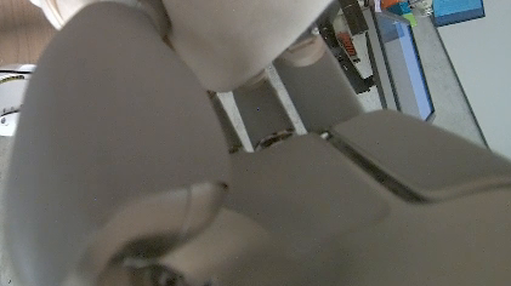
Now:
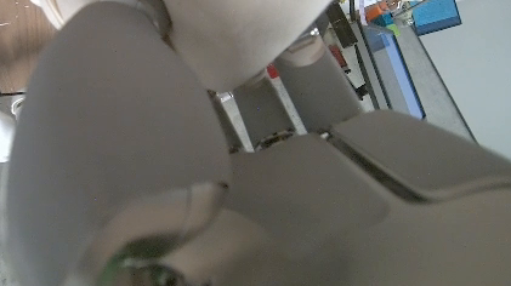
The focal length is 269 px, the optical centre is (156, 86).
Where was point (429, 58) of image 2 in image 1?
[445, 52]
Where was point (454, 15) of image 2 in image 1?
[478, 6]
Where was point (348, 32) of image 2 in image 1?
[360, 18]
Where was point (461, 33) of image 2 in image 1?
[484, 26]
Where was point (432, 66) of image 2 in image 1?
[448, 60]
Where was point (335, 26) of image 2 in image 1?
[346, 11]
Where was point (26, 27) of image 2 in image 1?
out of view
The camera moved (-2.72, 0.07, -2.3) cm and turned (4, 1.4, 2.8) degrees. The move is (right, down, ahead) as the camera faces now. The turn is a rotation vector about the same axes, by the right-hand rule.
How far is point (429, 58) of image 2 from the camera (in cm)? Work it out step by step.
In image 1: (445, 52)
Lens distortion: small
With the camera's turn undone = (445, 52) rotated by (-4, -1.4, -2.8) degrees = (428, 58)
Disparity in x = 428 - 429 = -1 px, too small to triangulate
Depth by eye ~ 184.5 cm
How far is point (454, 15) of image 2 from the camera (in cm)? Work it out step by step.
In image 1: (478, 6)
Lens distortion: small, but non-square pixels can throw off triangulation
Depth by eye ~ 136.6 cm
